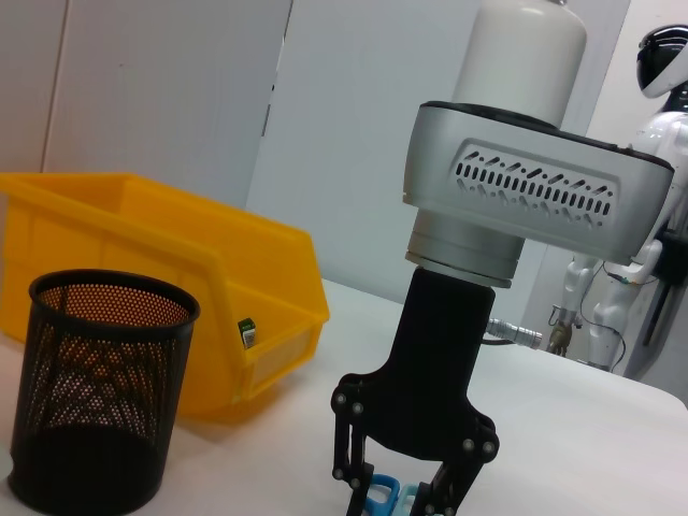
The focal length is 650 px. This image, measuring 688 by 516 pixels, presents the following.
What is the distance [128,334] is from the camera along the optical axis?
305 mm

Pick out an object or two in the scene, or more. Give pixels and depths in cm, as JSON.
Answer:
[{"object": "pen holder", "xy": [98, 397], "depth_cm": 31.6}]

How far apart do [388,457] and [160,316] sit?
0.194 metres

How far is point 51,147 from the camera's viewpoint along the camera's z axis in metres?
0.534

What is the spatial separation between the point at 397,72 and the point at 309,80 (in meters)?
0.119

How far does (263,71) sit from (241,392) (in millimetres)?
543

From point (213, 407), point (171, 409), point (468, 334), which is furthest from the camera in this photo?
point (213, 407)

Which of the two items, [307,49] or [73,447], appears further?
[307,49]

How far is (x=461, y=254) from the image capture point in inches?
11.78

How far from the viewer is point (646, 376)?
6.615 ft

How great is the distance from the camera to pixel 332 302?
30.92 inches

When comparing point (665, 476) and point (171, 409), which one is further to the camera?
point (665, 476)

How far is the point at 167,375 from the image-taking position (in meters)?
0.330

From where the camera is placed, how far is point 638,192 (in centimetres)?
26.9

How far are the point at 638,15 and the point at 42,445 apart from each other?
2497mm

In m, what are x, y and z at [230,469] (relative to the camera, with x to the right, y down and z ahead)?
(-0.064, 0.127, 0.401)

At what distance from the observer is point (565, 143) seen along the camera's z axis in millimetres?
270

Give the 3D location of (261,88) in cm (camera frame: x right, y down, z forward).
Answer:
(-9.8, -22.6, 86.0)
